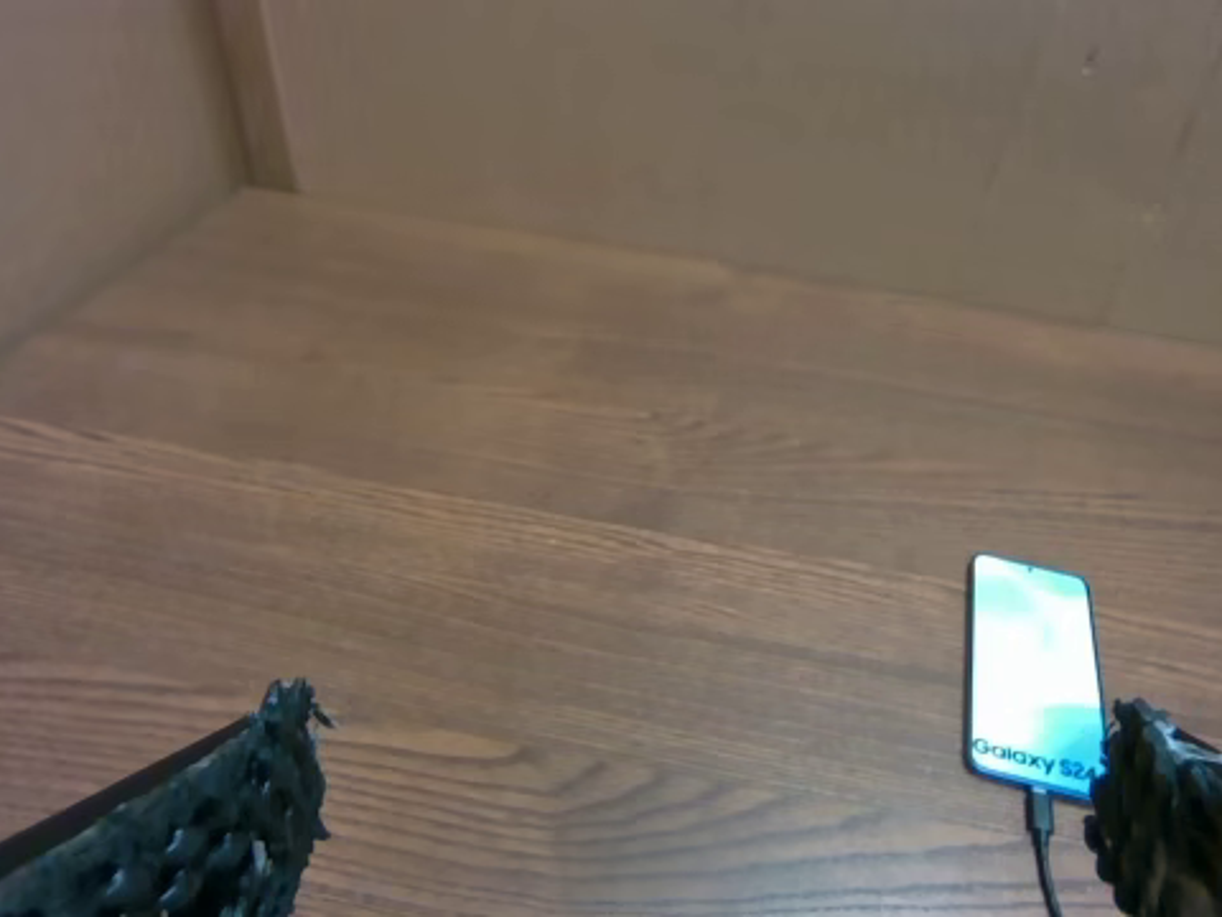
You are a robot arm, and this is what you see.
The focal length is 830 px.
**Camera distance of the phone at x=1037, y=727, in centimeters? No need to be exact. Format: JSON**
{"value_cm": 45}

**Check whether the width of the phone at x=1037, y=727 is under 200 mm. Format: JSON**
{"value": true}

